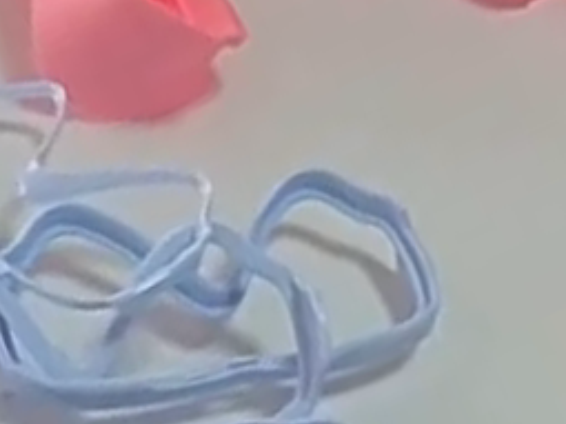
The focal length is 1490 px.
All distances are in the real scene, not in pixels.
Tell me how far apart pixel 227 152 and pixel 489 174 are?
99mm

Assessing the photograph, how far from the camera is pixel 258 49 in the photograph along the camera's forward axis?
0.61 m

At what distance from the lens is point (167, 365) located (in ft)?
1.64

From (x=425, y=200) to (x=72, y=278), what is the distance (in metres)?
0.13

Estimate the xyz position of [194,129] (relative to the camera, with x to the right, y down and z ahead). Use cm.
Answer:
(-3.5, -3.2, 57.8)

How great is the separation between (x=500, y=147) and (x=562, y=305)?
0.235 ft

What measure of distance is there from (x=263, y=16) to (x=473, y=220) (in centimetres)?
13.7

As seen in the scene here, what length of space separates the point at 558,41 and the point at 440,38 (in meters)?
0.05

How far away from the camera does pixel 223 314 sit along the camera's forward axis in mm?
489

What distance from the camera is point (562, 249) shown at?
557 mm

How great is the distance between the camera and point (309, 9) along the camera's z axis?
63.6 cm

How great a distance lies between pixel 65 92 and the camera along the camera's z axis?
54.7 cm

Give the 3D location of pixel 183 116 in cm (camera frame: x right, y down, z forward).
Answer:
(-3.9, -3.7, 58.3)

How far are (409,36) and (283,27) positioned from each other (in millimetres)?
53

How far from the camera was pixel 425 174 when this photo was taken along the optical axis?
1.844 feet

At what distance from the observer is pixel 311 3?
64.2 cm

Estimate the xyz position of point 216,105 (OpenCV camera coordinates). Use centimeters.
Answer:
(-2.6, -4.2, 58.7)

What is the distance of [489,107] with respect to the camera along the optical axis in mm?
597
